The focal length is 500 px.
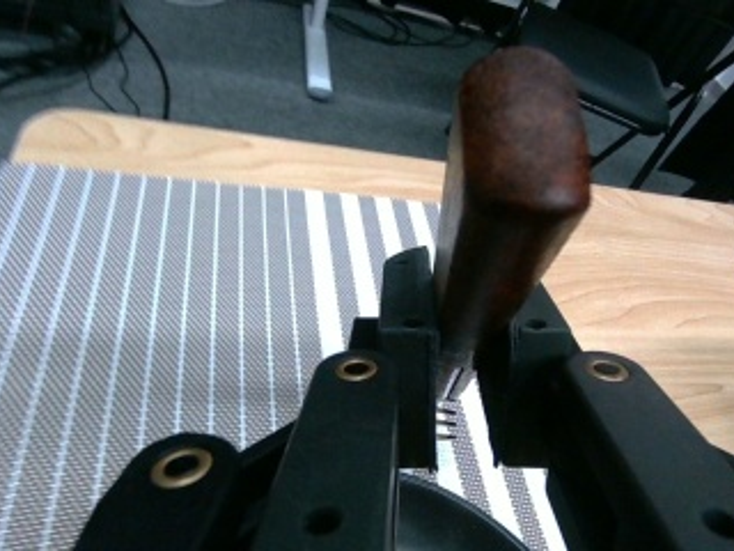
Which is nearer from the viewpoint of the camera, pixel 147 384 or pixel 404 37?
pixel 147 384

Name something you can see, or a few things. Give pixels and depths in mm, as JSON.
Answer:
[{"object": "dark wooden handle", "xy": [514, 173], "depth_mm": 48}]

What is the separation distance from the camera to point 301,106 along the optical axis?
1.37m

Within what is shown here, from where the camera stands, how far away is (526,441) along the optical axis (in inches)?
3.16

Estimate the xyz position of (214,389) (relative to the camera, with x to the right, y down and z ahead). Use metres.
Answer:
(-0.065, 0.049, 0.221)

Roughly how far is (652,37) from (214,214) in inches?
78.61

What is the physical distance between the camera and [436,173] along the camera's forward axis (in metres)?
0.36

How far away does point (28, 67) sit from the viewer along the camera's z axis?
1185 millimetres

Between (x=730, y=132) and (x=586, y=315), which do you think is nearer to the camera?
(x=586, y=315)

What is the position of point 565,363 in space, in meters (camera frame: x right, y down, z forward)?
(0.030, 0.013, 0.072)

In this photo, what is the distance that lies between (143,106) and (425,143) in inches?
28.55

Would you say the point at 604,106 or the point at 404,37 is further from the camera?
the point at 404,37

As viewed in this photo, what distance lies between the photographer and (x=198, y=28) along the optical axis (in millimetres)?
1466

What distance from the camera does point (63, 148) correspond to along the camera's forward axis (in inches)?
11.07

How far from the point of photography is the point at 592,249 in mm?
356

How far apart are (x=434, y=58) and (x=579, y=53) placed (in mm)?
801

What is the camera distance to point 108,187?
0.27 meters

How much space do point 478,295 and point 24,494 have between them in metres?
0.19
